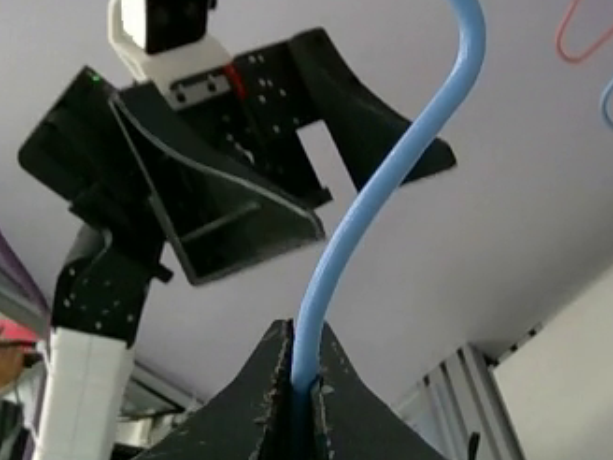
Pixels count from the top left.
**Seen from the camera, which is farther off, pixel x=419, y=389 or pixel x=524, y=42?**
Pixel x=419, y=389

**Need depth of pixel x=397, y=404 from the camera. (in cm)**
About 96.9 cm

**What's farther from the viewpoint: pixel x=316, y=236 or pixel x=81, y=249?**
Pixel x=81, y=249

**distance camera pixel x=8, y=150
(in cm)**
About 78.4 cm

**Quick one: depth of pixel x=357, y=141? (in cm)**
About 40.1 cm

